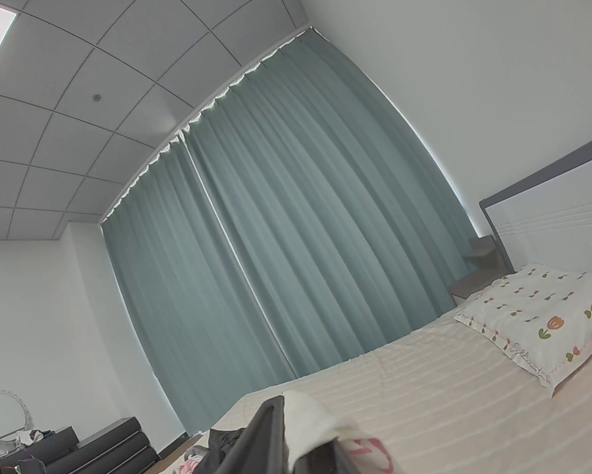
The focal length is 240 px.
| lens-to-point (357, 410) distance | 0.75 meters |
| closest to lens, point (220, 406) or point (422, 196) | point (422, 196) |
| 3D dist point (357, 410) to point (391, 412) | 0.16 meters |
